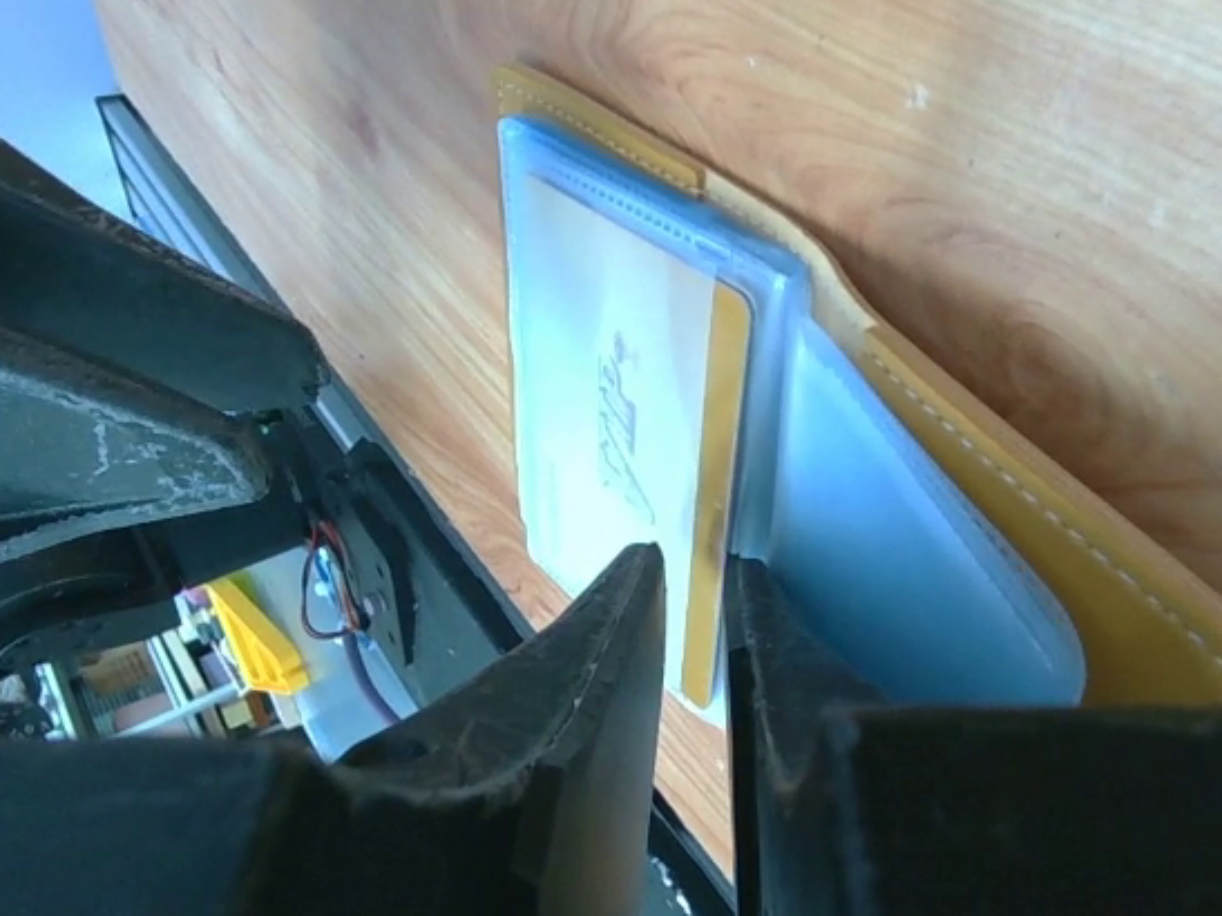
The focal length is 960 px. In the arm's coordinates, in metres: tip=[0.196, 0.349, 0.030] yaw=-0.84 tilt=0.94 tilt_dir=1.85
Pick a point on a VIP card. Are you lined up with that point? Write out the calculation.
VIP card: pixel (608, 403)
Where the gripper would land if it went straight down: (771, 530)
Gap right in the image ≈ -0.033 m
Gap up in the image ≈ 0.013 m
Image right, in the arm's axes = (cos(yaw), sin(yaw)) = (cos(-0.84), sin(-0.84)) = (0.667, -0.745)
Image up, in the arm's axes = (-sin(yaw), cos(yaw)) = (0.745, 0.667)
Move = gap right · image right + gap up · image up = -0.033 · (0.667, -0.745) + 0.013 · (0.745, 0.667) = (-0.012, 0.033) m
Goal = tip + move = (0.196, 0.349) + (-0.012, 0.033) = (0.184, 0.382) m
Length of the move = √((-0.012)² + 0.033²) = 0.035 m
Lined up (within 0.02 m)? 0.035 ≥ 0.02, so no
